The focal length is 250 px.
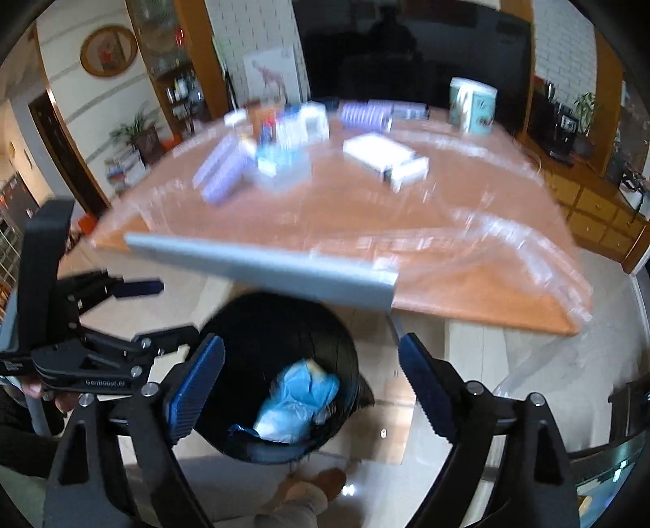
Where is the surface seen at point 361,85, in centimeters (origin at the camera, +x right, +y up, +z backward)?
(26.1, 100.3, -104.2)

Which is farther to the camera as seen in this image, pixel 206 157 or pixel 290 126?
pixel 206 157

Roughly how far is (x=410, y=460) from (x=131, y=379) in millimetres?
914

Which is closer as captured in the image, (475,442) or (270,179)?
(475,442)

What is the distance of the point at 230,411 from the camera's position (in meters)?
0.337

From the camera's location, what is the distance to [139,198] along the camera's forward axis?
1.138 ft

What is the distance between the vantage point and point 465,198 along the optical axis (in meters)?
0.211

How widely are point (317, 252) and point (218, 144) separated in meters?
0.370

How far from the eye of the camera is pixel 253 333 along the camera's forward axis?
1.317 ft

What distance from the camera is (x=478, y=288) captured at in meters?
0.157

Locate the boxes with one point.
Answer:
(260,154)

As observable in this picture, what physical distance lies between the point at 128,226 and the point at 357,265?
1.132ft

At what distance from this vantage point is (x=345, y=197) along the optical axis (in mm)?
237

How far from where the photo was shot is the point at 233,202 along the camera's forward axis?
0.268m

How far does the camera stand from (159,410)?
0.205 feet

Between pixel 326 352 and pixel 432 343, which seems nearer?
pixel 326 352

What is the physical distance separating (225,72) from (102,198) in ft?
4.401

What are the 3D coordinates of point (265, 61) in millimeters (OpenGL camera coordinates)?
(-338, 1528, -1293)
